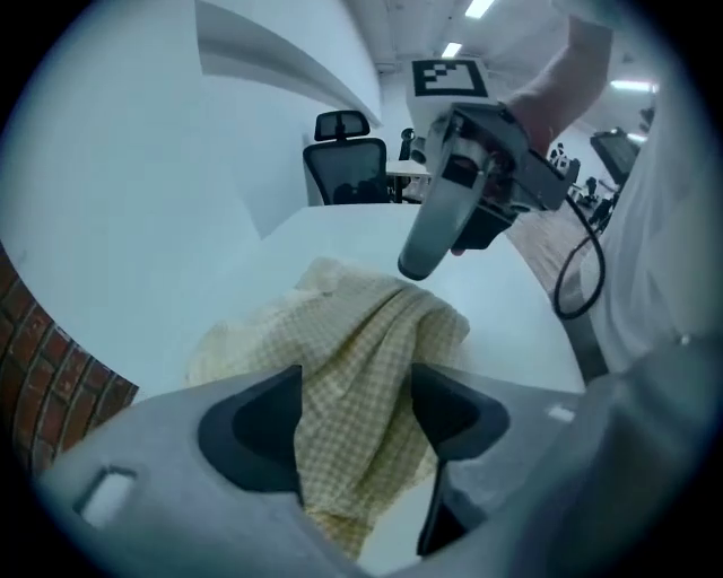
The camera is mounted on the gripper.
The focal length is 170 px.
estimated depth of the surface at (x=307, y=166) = 82 cm
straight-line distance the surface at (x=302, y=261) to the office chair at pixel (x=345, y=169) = 85 cm
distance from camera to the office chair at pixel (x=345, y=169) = 89 cm
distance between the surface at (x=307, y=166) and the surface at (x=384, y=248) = 83 cm
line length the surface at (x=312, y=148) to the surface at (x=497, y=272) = 105 cm
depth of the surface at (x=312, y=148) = 78 cm
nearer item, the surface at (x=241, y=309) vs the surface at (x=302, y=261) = The surface at (x=241, y=309)
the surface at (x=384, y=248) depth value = 37 cm
